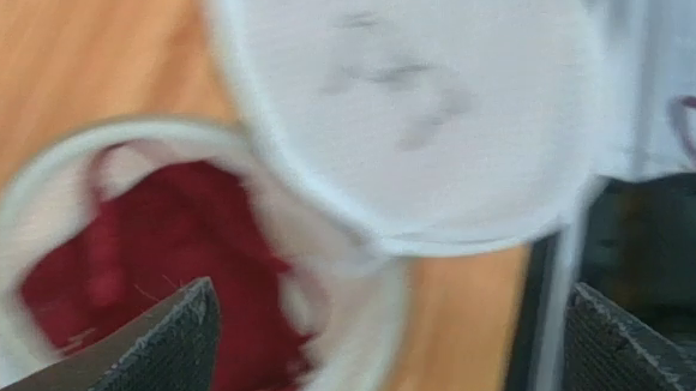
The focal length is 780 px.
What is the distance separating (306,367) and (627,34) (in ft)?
1.225

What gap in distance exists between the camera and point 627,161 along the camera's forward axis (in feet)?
1.759

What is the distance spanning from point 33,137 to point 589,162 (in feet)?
1.200

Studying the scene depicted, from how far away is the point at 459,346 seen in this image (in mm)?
467

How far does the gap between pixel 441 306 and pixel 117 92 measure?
0.247 m

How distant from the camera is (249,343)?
35.8 centimetres

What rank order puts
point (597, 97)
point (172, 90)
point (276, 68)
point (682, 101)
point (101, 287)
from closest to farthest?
point (597, 97), point (276, 68), point (101, 287), point (172, 90), point (682, 101)

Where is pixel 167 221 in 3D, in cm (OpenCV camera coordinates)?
(-8.2, 1.2, 36.2)

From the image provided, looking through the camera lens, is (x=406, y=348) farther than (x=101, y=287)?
Yes

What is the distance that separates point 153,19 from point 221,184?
21.0 cm

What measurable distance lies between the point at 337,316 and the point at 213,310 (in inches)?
10.17

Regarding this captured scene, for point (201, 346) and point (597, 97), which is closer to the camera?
point (201, 346)

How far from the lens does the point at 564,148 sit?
0.249 meters

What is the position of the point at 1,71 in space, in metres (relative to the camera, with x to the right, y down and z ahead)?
(-0.219, -0.079, 0.506)

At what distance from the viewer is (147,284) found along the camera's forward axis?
0.351 meters

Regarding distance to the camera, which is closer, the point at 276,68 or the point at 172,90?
the point at 276,68

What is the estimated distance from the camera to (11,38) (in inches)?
20.33

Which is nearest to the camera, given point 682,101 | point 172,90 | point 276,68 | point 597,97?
point 597,97

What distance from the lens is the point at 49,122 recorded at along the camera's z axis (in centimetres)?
49.5

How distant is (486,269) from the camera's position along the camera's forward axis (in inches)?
19.30

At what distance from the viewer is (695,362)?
10.4cm

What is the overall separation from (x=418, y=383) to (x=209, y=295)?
330mm

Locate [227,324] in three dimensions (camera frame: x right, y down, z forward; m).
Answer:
(-0.054, 0.058, 0.355)
